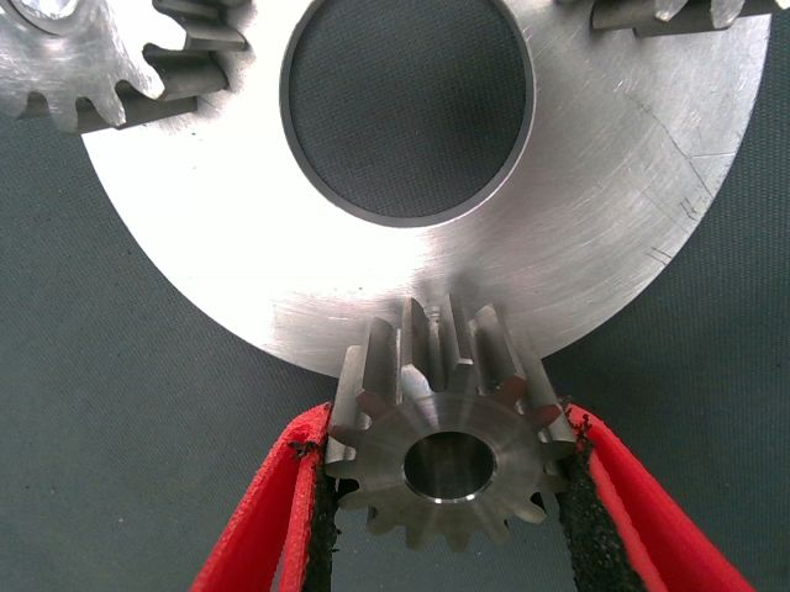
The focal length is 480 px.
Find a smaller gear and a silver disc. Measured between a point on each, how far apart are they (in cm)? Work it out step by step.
Smaller gear: at (467, 463), depth ≈ 8.3 cm
Silver disc: at (619, 169), depth ≈ 9.7 cm
Difference in the image plane ≈ 6.4 cm
Depth difference = 9.7 − 8.3 = 1.4 cm
Straight-line distance = √(difference in the image plane² + depth difference²) = √(6.4² + 1.4²) = 6.6 cm
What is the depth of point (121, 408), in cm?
13.7
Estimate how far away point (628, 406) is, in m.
0.13
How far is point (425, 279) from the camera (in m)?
0.11
